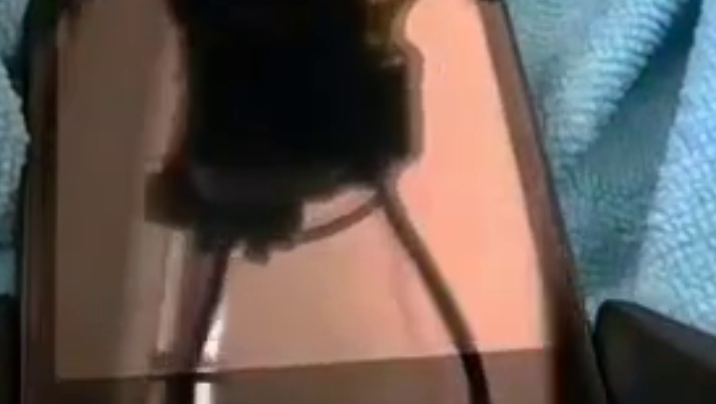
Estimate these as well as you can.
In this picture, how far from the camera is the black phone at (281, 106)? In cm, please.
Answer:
The distance between the lens and the black phone at (281, 106) is 11.4cm.
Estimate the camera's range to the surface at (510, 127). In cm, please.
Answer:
The surface at (510, 127) has a depth from the camera of 11.9cm.
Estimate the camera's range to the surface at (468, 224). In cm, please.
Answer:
The distance from the camera to the surface at (468, 224) is 11.3cm.
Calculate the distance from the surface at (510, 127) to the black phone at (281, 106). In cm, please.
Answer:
Between the surface at (510, 127) and the black phone at (281, 106), the distance is 3.1cm.
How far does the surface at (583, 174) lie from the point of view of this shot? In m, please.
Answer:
The surface at (583, 174) sits 0.133m from the camera.
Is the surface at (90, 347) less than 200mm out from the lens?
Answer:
yes
